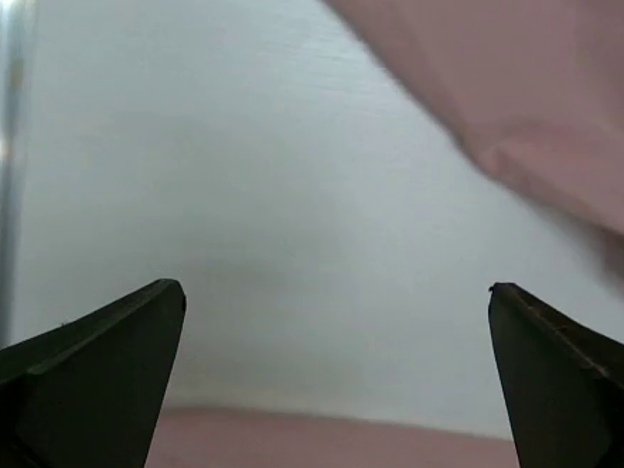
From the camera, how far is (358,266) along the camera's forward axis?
347 mm

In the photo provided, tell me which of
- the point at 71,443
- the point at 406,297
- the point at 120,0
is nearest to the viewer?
the point at 71,443

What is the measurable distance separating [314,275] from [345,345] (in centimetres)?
5.1

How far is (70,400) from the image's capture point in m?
0.098

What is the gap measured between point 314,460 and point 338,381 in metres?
0.058

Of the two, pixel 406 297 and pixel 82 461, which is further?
pixel 406 297

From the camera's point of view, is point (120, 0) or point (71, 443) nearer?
point (71, 443)

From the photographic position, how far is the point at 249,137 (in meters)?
0.328

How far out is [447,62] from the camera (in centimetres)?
32.2

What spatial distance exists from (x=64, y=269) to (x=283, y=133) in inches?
5.95

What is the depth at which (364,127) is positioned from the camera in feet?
1.088

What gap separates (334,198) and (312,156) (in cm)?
2.9

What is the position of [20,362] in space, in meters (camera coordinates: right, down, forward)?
(-0.047, 0.021, 0.093)

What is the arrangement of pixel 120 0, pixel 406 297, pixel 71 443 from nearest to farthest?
pixel 71 443, pixel 120 0, pixel 406 297

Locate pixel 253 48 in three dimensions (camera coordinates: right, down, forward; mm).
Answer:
(-33, -106, 319)

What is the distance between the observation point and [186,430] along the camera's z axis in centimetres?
35.9

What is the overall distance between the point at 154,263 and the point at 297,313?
91mm

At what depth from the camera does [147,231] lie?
335mm

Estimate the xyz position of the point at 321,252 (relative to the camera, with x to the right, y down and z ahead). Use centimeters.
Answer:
(0.7, 1.1, 34.4)

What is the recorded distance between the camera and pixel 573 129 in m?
0.335

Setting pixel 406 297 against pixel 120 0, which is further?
pixel 406 297

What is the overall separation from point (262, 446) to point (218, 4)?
0.272 meters

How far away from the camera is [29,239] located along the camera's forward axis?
0.330 metres
